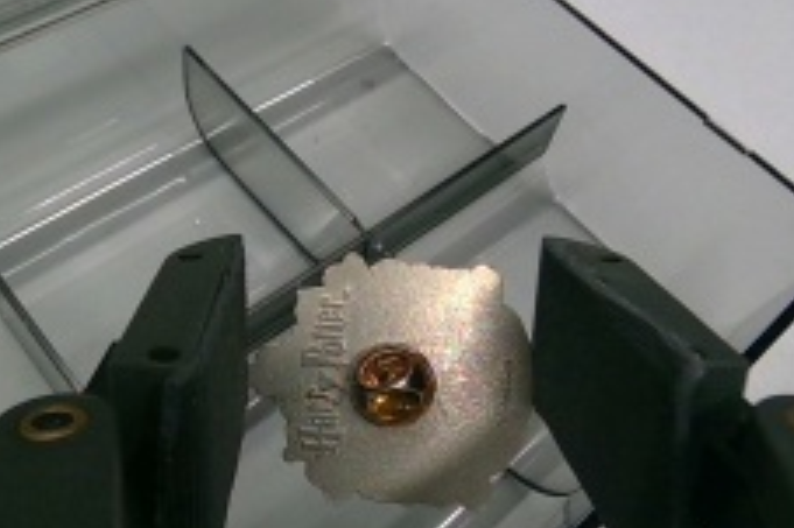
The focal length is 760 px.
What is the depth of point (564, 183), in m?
0.18
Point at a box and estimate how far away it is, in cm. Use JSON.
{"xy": [120, 187], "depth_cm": 17.1}
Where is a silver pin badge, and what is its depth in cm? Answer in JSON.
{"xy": [403, 379], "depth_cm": 10.2}
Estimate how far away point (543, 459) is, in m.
0.15
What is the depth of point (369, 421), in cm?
10.2
